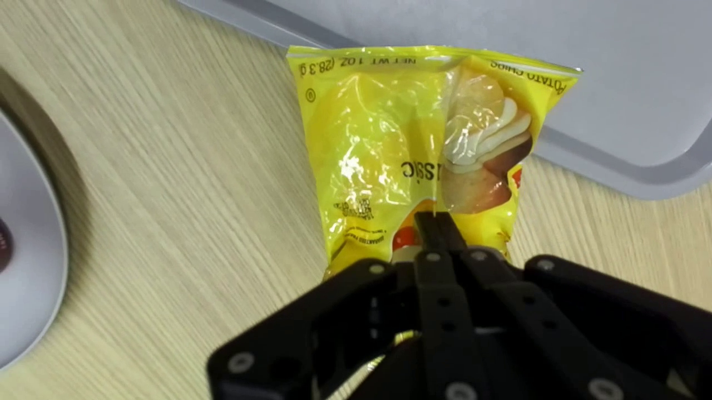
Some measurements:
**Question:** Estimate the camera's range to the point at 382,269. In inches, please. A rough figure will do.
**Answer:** 5

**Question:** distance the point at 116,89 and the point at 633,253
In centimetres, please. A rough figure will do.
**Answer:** 39

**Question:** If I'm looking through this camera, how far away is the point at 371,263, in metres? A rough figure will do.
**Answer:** 0.12

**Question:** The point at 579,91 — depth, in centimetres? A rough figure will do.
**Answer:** 27

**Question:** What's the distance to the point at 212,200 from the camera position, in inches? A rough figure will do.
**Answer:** 11

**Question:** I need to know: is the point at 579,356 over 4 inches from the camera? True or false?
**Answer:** False.

